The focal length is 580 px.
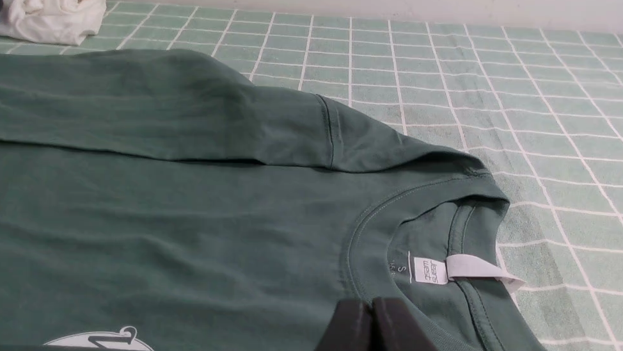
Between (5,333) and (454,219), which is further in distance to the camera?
(454,219)

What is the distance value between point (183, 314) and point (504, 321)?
6.90 inches

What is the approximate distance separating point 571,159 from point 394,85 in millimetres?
189

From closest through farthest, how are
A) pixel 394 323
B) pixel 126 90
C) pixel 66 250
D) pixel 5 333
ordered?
pixel 394 323 → pixel 5 333 → pixel 66 250 → pixel 126 90

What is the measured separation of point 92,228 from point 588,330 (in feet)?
0.987

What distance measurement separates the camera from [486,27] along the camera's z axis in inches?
29.19

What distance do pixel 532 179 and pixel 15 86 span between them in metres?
0.450

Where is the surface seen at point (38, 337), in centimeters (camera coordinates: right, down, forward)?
(-13.6, 8.1, 30.0)

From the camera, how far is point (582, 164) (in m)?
0.462

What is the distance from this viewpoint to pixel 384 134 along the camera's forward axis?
0.461 metres

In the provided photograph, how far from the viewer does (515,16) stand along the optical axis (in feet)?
2.431

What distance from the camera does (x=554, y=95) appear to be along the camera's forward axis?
1.884 ft

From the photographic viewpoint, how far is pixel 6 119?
483 millimetres

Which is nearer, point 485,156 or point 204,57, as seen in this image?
point 485,156

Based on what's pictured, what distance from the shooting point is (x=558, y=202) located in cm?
41.5

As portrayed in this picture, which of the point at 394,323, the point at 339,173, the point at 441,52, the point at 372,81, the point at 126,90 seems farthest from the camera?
the point at 441,52

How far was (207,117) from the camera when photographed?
472mm

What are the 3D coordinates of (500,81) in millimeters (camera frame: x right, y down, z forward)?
(197, -98, 597)

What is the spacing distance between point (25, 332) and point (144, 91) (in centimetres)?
27.0

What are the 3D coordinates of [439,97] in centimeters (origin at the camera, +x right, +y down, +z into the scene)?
(12.4, -7.5, 55.7)

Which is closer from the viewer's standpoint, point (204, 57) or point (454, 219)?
point (454, 219)

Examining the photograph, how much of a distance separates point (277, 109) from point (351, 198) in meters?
0.104

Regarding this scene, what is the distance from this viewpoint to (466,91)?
0.574 metres
